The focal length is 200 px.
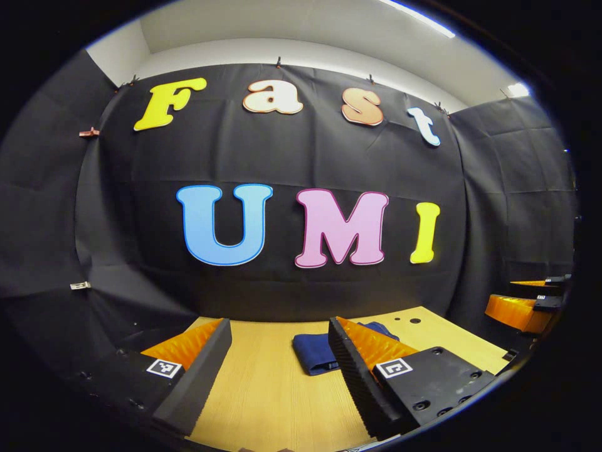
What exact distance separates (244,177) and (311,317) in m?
0.712

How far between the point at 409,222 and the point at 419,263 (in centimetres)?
22.5

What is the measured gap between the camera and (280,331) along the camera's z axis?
719mm

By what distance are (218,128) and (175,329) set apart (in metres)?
1.027

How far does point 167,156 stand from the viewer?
63.3cm

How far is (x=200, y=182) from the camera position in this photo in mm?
658

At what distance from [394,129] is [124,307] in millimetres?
1556

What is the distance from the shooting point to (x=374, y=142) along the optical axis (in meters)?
0.760

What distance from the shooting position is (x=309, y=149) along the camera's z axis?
0.719 m

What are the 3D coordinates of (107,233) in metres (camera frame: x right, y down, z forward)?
(-0.855, 0.031, 0.582)

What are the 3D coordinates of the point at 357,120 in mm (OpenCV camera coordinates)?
(260, -523, 752)

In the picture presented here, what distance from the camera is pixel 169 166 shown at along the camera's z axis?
0.636 meters

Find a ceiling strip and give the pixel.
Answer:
[418,17]

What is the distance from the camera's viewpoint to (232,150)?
2.216ft

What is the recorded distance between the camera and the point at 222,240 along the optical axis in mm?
675
